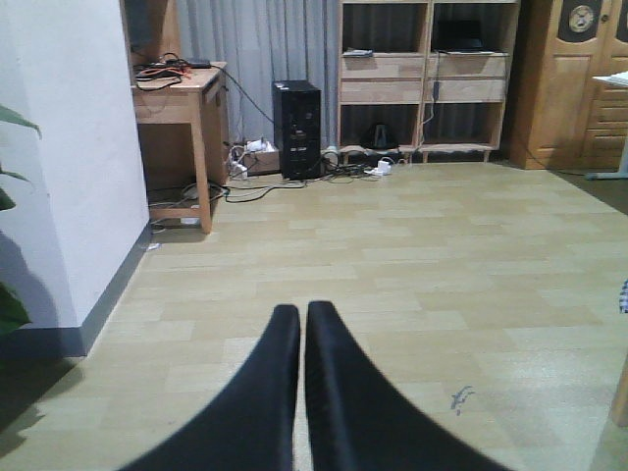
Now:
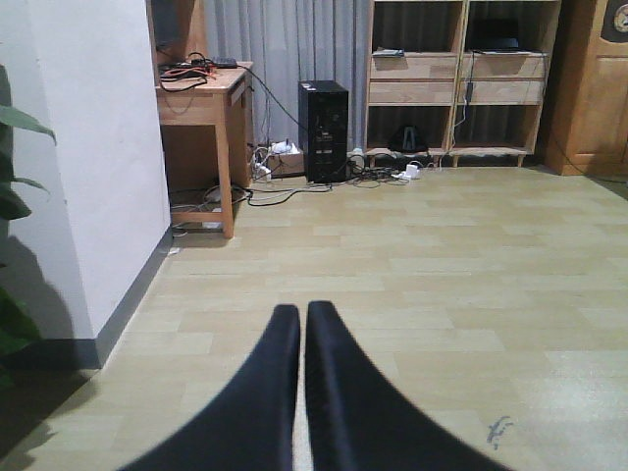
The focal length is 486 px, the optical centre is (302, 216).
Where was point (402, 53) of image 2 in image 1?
[371, 53]
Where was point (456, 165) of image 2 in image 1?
[426, 161]
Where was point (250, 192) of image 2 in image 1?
[227, 190]
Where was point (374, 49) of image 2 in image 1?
[344, 50]
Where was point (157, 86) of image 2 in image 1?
[132, 86]
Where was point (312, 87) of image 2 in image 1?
[285, 87]
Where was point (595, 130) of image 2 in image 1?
[555, 126]
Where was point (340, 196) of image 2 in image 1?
[314, 192]
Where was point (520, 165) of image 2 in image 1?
[486, 160]
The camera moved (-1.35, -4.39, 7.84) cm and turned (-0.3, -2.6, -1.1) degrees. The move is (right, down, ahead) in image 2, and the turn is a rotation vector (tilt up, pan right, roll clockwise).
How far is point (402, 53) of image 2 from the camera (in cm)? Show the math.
In image 1: (371, 53)
Lens distortion: small
Corrected for the turn = (371, 53) rotated by (0.3, 2.6, 1.1) degrees = (397, 50)
Parallax in x = 397 − 402 = -5 px, too small to triangulate
Depth by eye ≈ 314.9 cm
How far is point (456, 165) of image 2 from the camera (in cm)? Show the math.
In image 1: (426, 161)
Lens distortion: small
Corrected for the turn = (426, 161) rotated by (0.3, 2.6, 1.1) degrees = (451, 160)
Parallax in x = 451 − 456 = -5 px, too small to triangulate
Depth by eye ≈ 349.5 cm
